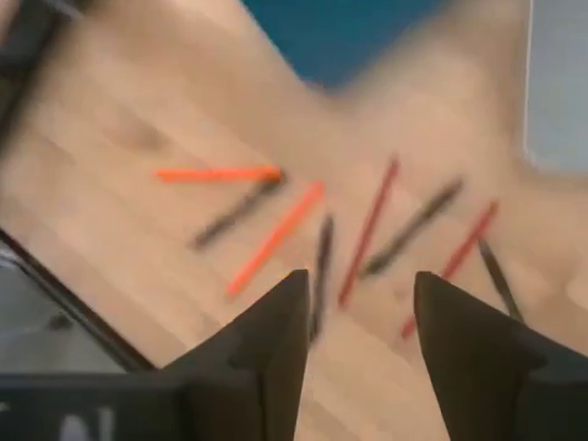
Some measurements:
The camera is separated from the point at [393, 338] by 0.394 metres.
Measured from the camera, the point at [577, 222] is 0.337 metres away.
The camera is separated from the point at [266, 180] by 0.445 metres.
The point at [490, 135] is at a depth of 0.364 metres.
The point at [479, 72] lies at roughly 0.368 metres from the camera.
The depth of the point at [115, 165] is 0.516 metres.
